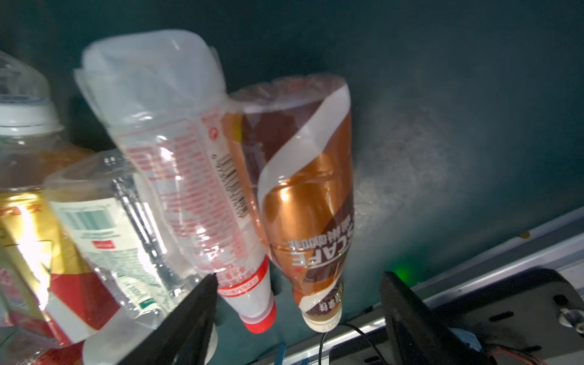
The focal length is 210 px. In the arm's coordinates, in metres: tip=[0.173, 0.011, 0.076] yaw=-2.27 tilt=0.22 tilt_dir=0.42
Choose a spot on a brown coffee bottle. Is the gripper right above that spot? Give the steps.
Brown coffee bottle: pixel (309, 195)
Going straight down, the gripper lands at: (295, 268)
Offset right in the image ≈ 0.006 m
Offset up in the image ≈ 0.041 m
Image right, in the arm's axes = (cos(yaw), sin(yaw)) = (cos(-2.27), sin(-2.27)) = (-0.644, -0.765)
Image up, in the arm's axes = (-sin(yaw), cos(yaw)) = (0.765, -0.644)
Move = offset right · image right + offset up · image up = 0.006 · (-0.644, -0.765) + 0.041 · (0.765, -0.644) = (0.028, -0.031) m
Target = tip + move = (0.173, 0.011) + (0.028, -0.031) = (0.201, -0.020) m
Length of the move = √(0.028² + (-0.031)²) = 0.042 m
Lined up (within 0.02 m)? 0.042 ≥ 0.02, so no
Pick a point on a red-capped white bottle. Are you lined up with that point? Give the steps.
Red-capped white bottle: pixel (189, 164)
Going straight down, the gripper lands at: (295, 268)
Offset right in the image ≈ -0.049 m
Offset up in the image ≈ 0.049 m
Image right, in the arm's axes = (cos(yaw), sin(yaw)) = (cos(-2.27), sin(-2.27)) = (-0.644, -0.765)
Image up, in the arm's axes = (-sin(yaw), cos(yaw)) = (0.765, -0.644)
Move = offset right · image right + offset up · image up = -0.049 · (-0.644, -0.765) + 0.049 · (0.765, -0.644) = (0.069, 0.006) m
Target = tip + move = (0.173, 0.011) + (0.069, 0.006) = (0.242, 0.017) m
Length of the move = √(0.069² + 0.006²) = 0.069 m
Lined up (within 0.02 m)? 0.069 ≥ 0.02, so no
